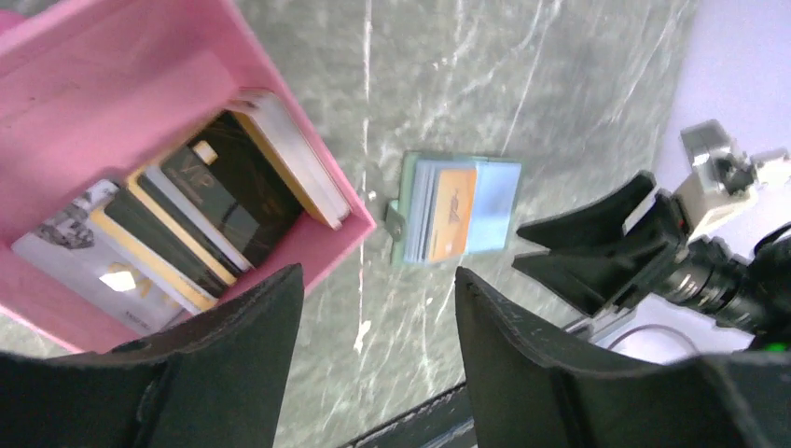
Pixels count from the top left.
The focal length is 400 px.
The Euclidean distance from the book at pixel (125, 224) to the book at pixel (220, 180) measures 54 mm.
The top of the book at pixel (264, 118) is 60 mm above the table.
